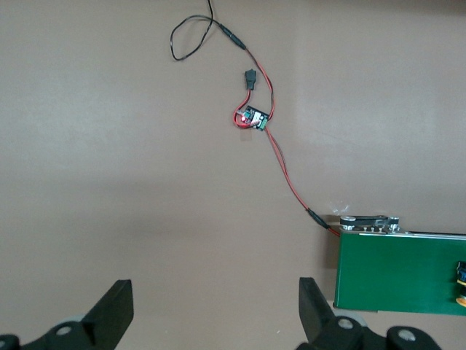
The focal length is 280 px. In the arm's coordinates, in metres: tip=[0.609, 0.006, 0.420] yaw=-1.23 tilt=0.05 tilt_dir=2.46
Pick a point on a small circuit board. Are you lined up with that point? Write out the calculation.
Small circuit board: pixel (253, 117)
Going straight down, the gripper lands at: (238, 184)
Offset right in the image ≈ 0.032 m
Offset up in the image ≈ 0.137 m
Image right, in the arm's axes = (cos(yaw), sin(yaw)) = (cos(-1.23), sin(-1.23)) = (0.334, -0.942)
Image up, in the arm's axes = (-sin(yaw), cos(yaw)) = (0.942, 0.334)
Move = offset right × image right + offset up × image up = 0.032 × (0.334, -0.942) + 0.137 × (0.942, 0.334) = (0.140, 0.016) m
Target = tip + move = (0.609, 0.006) + (0.140, 0.016) = (0.749, 0.022) m
Length of the move = √(0.140² + 0.016²) = 0.141 m
Lined up (within 0.02 m)? 0.141 ≥ 0.02, so no
